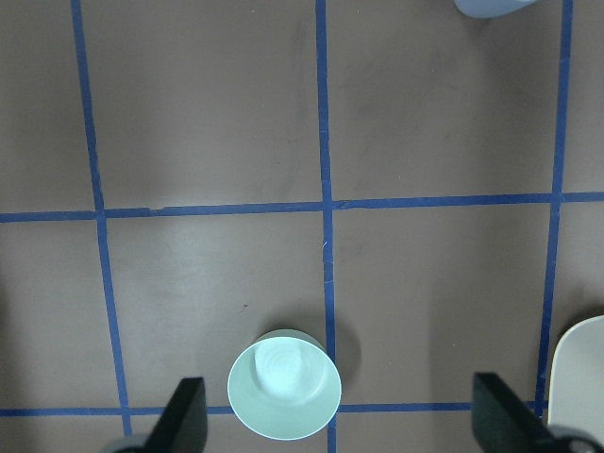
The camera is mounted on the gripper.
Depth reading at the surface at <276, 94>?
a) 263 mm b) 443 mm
b)
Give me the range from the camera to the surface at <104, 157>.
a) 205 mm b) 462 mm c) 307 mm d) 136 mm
b)
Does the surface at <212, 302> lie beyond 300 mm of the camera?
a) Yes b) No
a)
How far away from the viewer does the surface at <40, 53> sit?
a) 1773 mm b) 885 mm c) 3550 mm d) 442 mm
d)
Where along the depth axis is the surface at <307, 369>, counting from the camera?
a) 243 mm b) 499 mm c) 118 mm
b)
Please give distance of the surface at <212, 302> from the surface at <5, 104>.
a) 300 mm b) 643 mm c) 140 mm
a)
